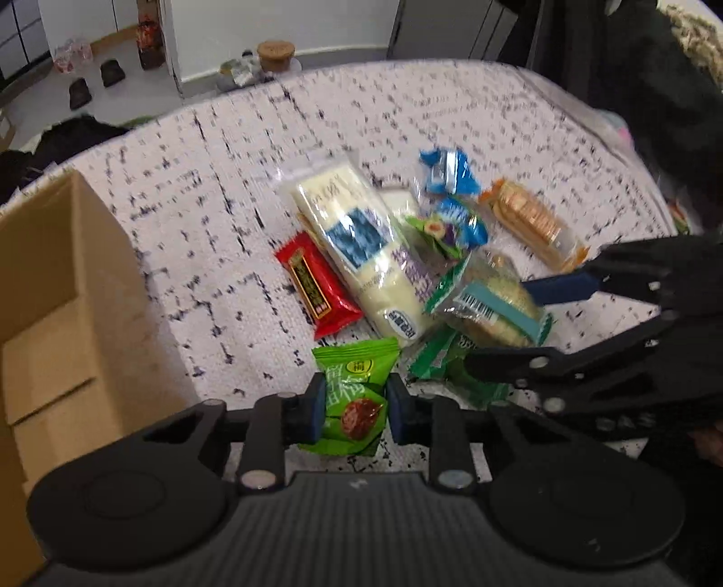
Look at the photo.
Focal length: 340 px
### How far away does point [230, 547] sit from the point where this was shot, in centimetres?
4.0cm

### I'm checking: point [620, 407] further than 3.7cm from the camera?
yes

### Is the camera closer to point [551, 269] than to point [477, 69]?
yes

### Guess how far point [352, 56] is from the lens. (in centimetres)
119.4cm

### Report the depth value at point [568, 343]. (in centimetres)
22.4cm

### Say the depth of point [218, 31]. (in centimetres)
82.8cm

